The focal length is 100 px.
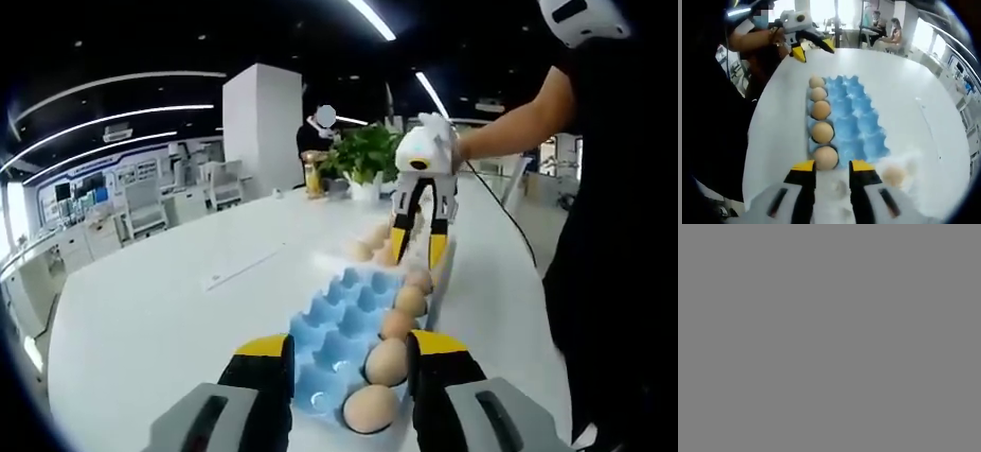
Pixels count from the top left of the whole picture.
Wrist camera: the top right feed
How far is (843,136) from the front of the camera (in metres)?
0.18

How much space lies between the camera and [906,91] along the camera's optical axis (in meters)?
0.29

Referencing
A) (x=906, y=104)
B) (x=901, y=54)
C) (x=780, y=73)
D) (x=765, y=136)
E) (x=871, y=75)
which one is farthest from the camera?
(x=901, y=54)

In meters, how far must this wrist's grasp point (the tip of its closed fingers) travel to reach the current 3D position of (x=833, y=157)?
0.02

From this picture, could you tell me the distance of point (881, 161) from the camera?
0.468ft

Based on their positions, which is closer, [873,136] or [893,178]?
[893,178]

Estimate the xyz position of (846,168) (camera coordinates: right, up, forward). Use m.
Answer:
(0.022, -0.085, 0.139)

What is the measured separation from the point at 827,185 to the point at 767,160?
0.14 metres

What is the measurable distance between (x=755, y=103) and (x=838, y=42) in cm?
72.7

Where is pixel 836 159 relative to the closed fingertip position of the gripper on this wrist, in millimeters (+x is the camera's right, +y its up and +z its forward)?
(-6, -14, 14)

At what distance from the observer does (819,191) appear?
0.395 feet

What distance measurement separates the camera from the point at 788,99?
0.869 ft

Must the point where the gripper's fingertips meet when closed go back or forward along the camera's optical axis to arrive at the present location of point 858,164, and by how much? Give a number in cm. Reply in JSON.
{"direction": "back", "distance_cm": 3.7}

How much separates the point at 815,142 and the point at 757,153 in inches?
6.31

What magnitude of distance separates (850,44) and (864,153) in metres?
2.35

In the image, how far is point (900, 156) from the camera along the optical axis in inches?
5.67

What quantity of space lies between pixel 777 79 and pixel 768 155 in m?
0.29

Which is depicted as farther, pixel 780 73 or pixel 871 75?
pixel 780 73

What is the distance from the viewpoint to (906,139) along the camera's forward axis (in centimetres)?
18.9

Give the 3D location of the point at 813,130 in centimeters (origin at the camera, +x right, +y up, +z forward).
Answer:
(-3.3, -2.7, 16.5)

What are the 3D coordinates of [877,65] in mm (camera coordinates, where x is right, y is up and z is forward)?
(206, 230, 382)

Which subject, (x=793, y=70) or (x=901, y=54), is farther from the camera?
(x=901, y=54)

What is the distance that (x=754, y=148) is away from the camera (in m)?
0.18

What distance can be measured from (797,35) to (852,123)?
0.27m

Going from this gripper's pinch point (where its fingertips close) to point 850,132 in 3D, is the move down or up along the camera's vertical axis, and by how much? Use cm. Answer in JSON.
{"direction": "up", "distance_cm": 2.2}

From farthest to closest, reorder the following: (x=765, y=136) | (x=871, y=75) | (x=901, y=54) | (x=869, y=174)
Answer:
(x=901, y=54), (x=871, y=75), (x=765, y=136), (x=869, y=174)

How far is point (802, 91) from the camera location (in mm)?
282
